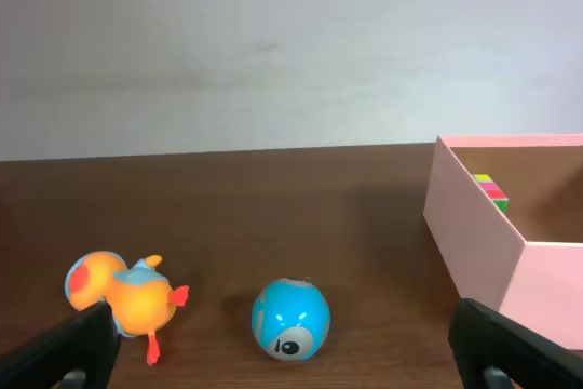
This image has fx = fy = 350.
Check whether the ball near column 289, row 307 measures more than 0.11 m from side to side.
No
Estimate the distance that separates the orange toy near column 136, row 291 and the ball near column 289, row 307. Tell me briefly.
0.123 m
